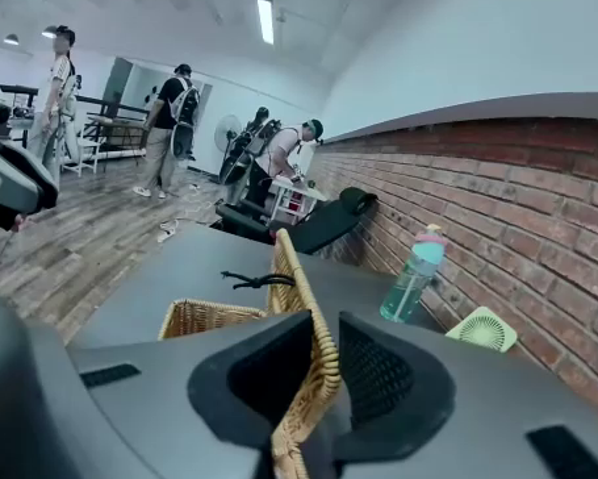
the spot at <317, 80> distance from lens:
358.2 centimetres
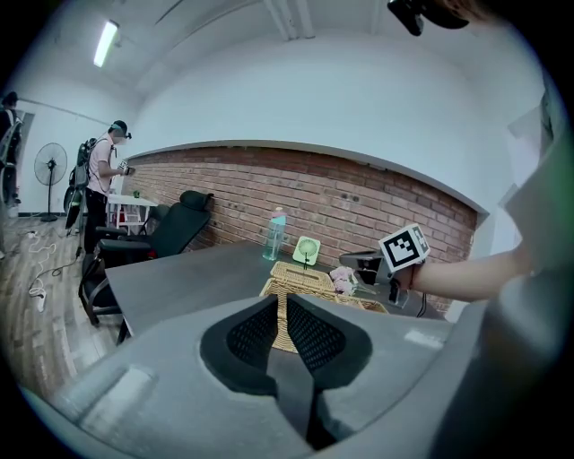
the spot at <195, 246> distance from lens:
114.7 centimetres
